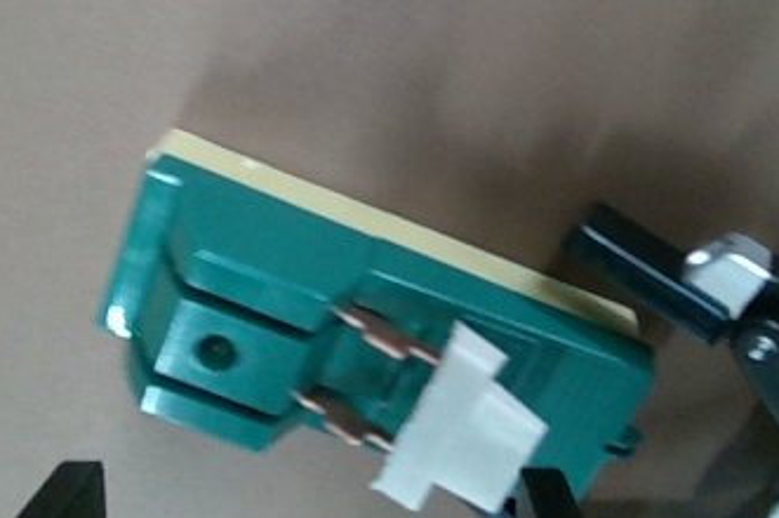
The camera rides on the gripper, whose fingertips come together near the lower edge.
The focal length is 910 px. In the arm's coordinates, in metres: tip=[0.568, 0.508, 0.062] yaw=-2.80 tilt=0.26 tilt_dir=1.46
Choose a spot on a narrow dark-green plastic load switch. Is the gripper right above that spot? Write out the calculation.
Narrow dark-green plastic load switch: pixel (281, 304)
Going straight down, the gripper lands at: (341, 410)
Error right in the picture ≈ -0.011 m
Error up in the picture ≈ 0.025 m
Picture right, in the arm's axes = (cos(yaw), sin(yaw)) = (cos(-2.80), sin(-2.80)) = (-0.942, -0.335)
Picture up, in the arm's axes = (-sin(yaw), cos(yaw)) = (0.335, -0.942)
Move = error right · picture right + error up · picture up = -0.011 · (-0.942, -0.335) + 0.025 · (0.335, -0.942) = (0.019, -0.020) m
Target = tip + move = (0.568, 0.508) + (0.019, -0.020) = (0.587, 0.488) m
Distance to move = √(0.019² + (-0.020)²) = 0.028 m
Lined up (within 0.02 m)? 0.028 ≥ 0.02, so no
